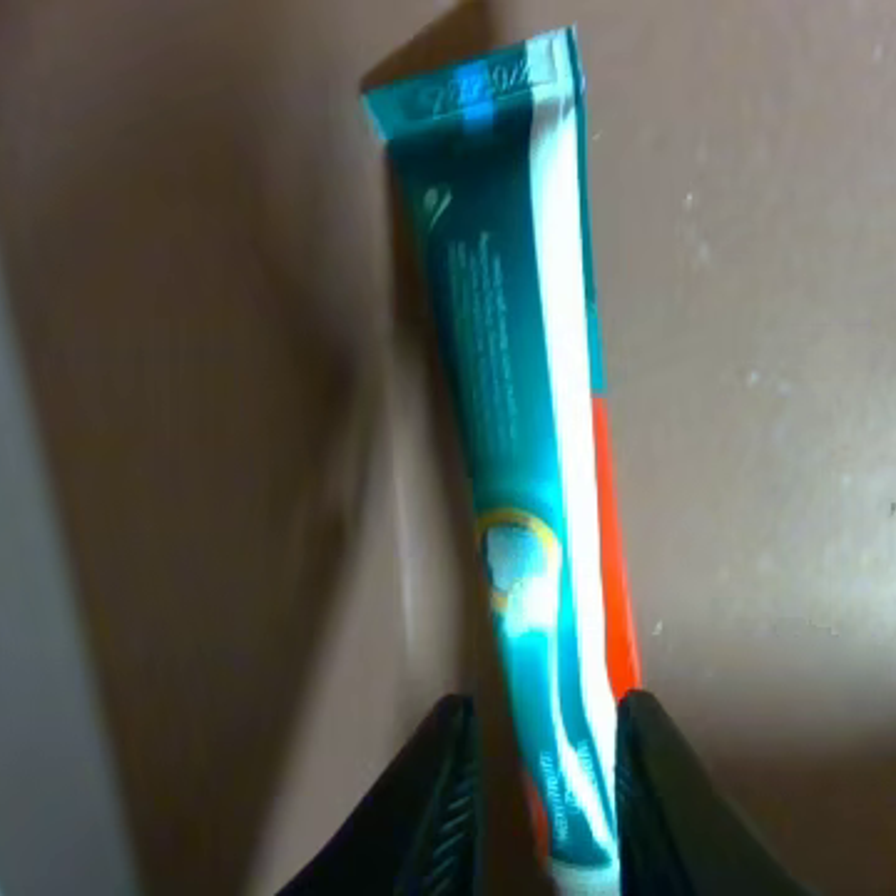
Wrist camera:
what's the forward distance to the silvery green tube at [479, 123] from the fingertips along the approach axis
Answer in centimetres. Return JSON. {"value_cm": 0.9}
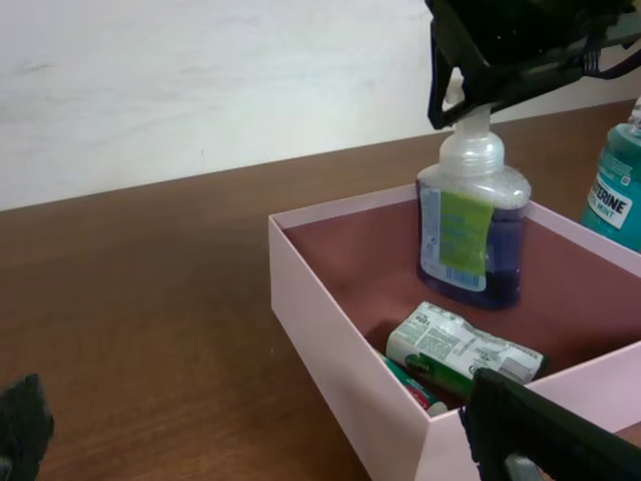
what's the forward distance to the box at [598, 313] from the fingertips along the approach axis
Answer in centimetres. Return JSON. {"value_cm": 16.6}
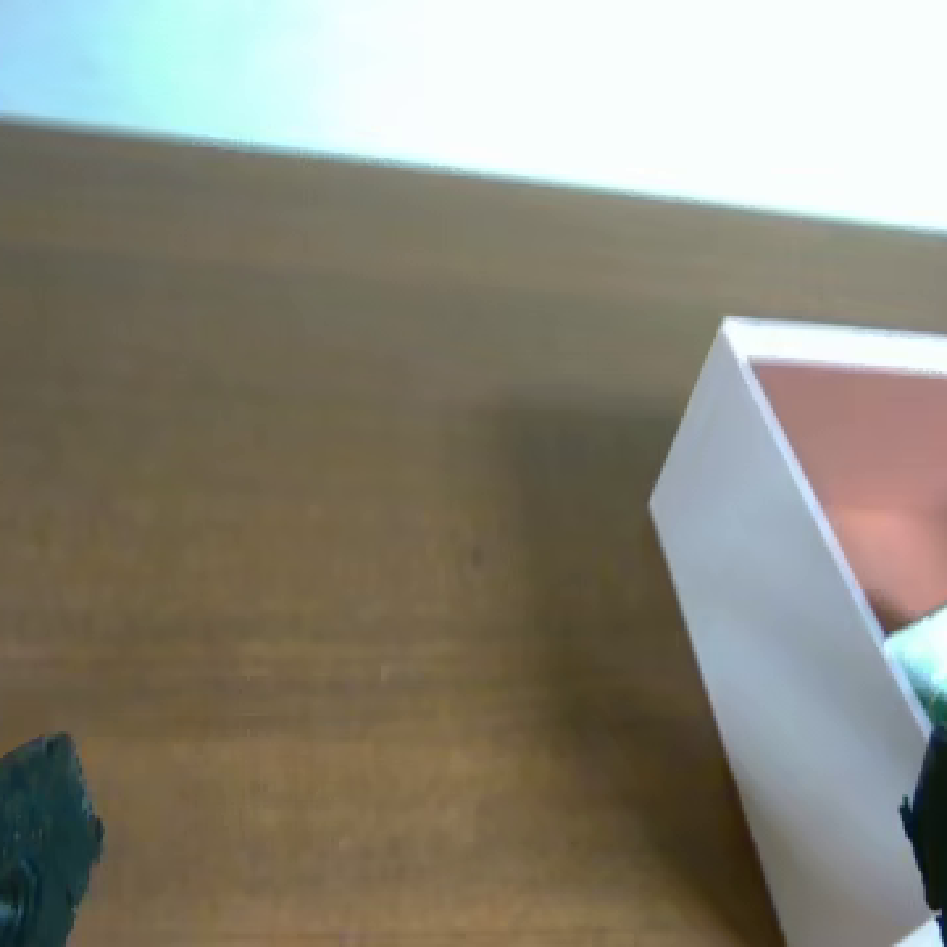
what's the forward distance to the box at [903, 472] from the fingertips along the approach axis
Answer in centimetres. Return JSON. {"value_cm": 25.3}
